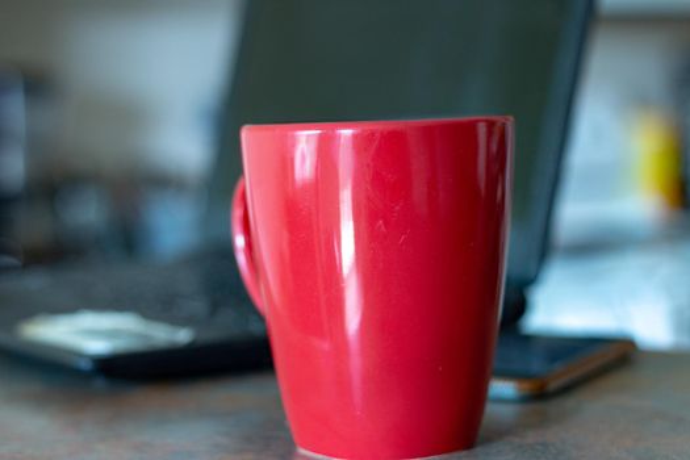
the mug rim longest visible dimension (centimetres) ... 10
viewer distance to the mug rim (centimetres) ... 58
